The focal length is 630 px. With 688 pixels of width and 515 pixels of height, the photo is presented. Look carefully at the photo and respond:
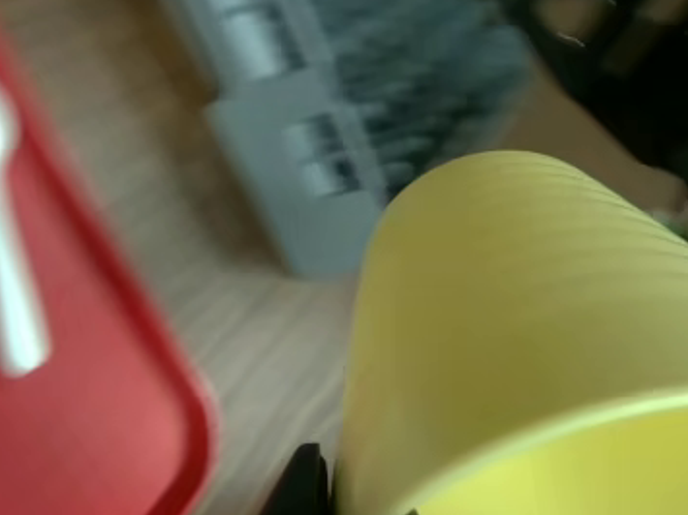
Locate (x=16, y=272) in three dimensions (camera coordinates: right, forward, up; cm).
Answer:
(-17.0, 32.4, -0.7)

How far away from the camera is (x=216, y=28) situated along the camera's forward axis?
1.409ft

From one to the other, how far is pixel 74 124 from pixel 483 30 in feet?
1.95

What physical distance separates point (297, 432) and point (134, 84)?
0.930 feet

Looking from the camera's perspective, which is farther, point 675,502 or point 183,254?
point 183,254

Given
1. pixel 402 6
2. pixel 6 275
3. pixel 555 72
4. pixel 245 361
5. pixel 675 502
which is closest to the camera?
pixel 675 502

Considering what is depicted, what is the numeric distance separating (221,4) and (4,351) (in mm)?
256

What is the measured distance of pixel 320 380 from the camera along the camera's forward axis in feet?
1.73

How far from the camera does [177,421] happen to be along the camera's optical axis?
400mm

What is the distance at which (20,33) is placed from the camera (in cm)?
35.4

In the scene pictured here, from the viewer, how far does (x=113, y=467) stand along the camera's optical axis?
359 millimetres

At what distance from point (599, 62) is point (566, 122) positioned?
62.0 centimetres

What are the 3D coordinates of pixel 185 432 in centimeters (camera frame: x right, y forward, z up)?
(-10.1, 40.2, -11.2)

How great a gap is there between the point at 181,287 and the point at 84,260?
0.07m

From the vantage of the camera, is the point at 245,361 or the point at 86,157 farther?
the point at 245,361

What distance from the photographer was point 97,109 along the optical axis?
38.8 centimetres

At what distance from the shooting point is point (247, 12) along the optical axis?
42.0cm

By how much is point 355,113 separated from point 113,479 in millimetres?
355

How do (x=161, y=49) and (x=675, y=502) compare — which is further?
(x=161, y=49)

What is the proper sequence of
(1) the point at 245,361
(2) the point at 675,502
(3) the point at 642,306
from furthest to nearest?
(1) the point at 245,361 > (2) the point at 675,502 > (3) the point at 642,306

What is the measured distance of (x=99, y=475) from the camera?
1.154ft

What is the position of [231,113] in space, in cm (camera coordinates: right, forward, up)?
(-8.2, 46.0, 10.6)

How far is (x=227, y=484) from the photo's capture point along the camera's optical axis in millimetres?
427
